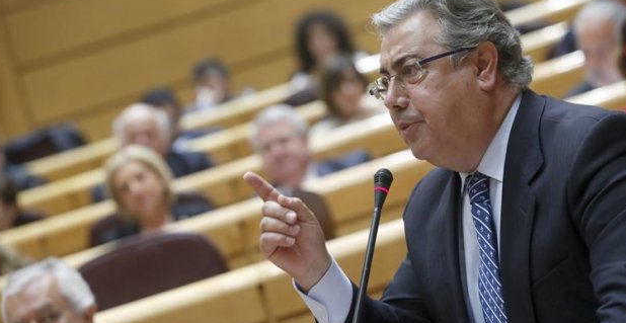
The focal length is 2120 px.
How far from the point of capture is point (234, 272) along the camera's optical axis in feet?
15.7

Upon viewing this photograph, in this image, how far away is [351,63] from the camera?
28.3ft

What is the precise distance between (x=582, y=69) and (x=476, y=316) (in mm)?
4599

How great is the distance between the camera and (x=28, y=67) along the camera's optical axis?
13.8 m

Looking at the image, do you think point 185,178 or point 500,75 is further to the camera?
point 185,178

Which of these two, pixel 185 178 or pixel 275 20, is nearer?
pixel 185 178

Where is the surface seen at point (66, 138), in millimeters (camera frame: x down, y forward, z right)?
(-123, 11194, -1301)

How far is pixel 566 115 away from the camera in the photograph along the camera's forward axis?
2793 millimetres

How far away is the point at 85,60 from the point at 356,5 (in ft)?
6.01

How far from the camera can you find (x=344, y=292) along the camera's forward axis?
120 inches

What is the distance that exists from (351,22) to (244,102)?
9.23ft

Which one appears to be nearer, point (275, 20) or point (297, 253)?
point (297, 253)

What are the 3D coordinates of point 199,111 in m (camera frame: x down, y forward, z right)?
(-0.26, 11.16, -0.60)

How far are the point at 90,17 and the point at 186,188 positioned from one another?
20.8 feet

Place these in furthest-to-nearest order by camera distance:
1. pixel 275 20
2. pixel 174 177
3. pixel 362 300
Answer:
pixel 275 20
pixel 174 177
pixel 362 300

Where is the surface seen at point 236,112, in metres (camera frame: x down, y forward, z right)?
(-0.24, 10.52, -0.38)

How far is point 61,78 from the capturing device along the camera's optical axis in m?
13.8

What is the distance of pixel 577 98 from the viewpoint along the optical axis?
627cm

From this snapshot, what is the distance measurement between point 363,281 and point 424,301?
0.39 m

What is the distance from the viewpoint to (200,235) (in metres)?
5.36

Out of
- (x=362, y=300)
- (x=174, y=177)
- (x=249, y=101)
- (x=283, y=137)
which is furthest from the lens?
(x=249, y=101)

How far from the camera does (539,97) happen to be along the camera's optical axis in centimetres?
296

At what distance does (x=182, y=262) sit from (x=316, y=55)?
17.3 ft
